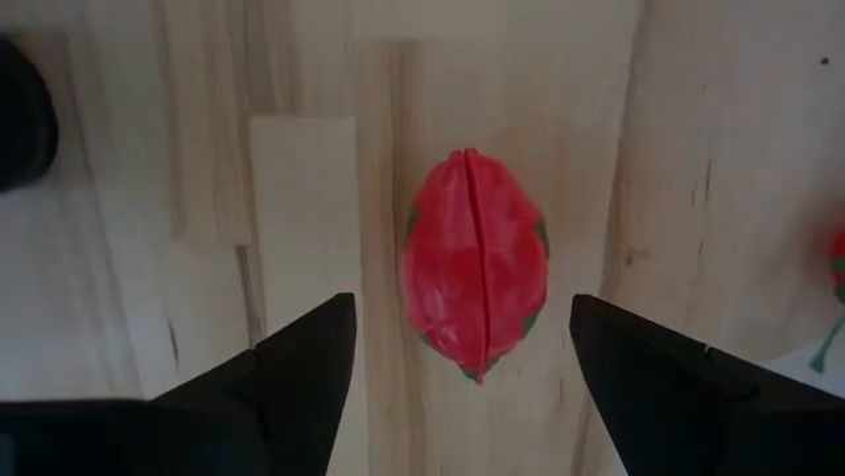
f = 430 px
What is the up/down distance the TCP must travel in the tool frame to align with the red toy fruit? I need it in inches.

up: 0.4

Give the along-axis distance from the fingertip plane to the red toy fruit. I need it in inches. Leave out the unit.

0.4

